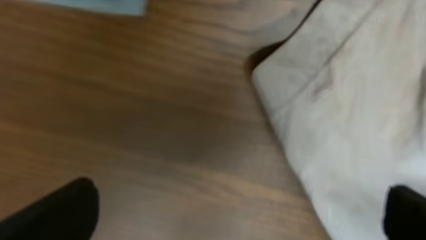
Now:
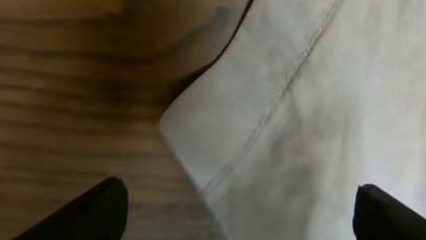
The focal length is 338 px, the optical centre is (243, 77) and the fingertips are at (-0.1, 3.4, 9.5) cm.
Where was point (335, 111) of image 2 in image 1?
[352, 80]
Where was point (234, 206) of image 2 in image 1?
[289, 121]
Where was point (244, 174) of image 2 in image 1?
[297, 105]
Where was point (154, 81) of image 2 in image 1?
[250, 45]
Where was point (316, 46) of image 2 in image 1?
[347, 40]
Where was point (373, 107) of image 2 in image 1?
[374, 83]
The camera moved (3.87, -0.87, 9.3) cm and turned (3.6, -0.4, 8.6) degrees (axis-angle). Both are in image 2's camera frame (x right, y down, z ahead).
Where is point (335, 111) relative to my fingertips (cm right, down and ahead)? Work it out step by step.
Same point in image 1: (352, 80)
Lens distortion: small
Corrected for the turn = (352, 80) rotated by (-3.6, 0.4, -8.6) degrees = (356, 85)
Shift in y = 85 - 111 = -26 px
Pixels from centre = 85 - 77 = 8 px
Depth = (focal length * move down - pixels from centre * move ahead) / shift = (338 * (-0.87) - 8 * 9.3) / (-26) = (-294.06 - 74.4) / (-26) = -368.46 / (-26) = 14.2 cm
Right of the camera = (x - centre x) * depth / focal length = (335 - 243) * 14.2 / 338 = 3.9 cm
Down from the camera = (y - centre y) * depth / focal length = (111 - 77) * 14.2 / 338 = 1.4 cm
From the fingertips = (right, down, depth) - fingertips = (3.9, 1.4, 14.2) - (-0.1, 3.4, 9.5) = (4.0, -2.0, 4.7) cm
Would the fingertips close on that exact spot? no
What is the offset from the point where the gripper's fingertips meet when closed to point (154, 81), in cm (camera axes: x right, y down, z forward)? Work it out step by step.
Same point in image 1: (250, 45)
Lens distortion: small
Corrected for the turn = (250, 45) rotated by (-3.6, 0.4, -8.6) degrees = (249, 65)
Shift in x = 249 - 154 = 95 px
Pixels from centre = 249 - 243 = 6 px
Depth = (focal length * move right - pixels from centre * move ahead) / shift = (338 * 3.87 - 6 * 9.3) / 95 = (1308.06 - 55.8) / 95 = 1252.26 / 95 = 13.2 cm
Right of the camera = (x - centre x) * depth / focal length = (154 - 243) * 13.2 / 338 = -3.5 cm
Down from the camera = (y - centre y) * depth / focal length = (81 - 77) * 13.2 / 338 = 0.2 cm
From the fingertips = (right, down, depth) - fingertips = (-3.5, 0.2, 13.2) - (-0.1, 3.4, 9.5) = (-3.4, -3.2, 3.7) cm
Would the fingertips close on that exact spot? no
